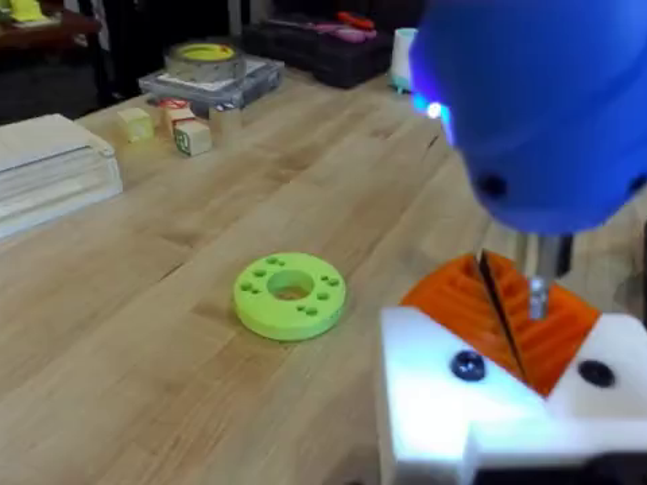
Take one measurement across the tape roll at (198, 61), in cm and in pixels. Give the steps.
Physical size ≈ 10.7 cm
Edges: (166, 62), (244, 62)
Apparent size = 244 - 166 = 78 px
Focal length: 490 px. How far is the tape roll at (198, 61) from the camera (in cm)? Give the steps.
Distance = focal length · physical size / apparent size = 490 · 10.7 / 78 = 67.2 cm
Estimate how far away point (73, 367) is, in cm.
33.5
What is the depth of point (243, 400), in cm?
32.7
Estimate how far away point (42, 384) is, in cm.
32.3
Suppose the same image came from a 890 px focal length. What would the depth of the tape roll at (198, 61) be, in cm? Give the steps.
Distance = focal length · physical size / apparent size = 890 · 10.7 / 78 = 122.1 cm
